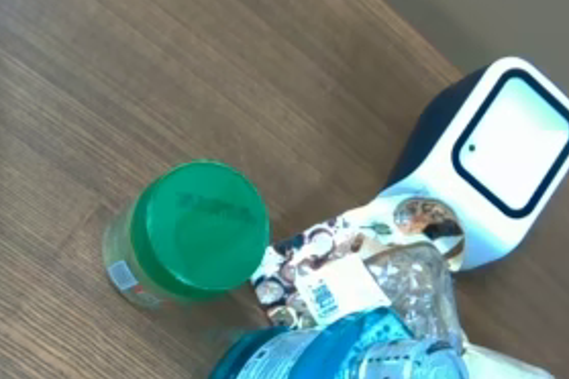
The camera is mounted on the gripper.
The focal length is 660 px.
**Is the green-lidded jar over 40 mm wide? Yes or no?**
Yes

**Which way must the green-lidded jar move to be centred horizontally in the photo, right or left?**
Right

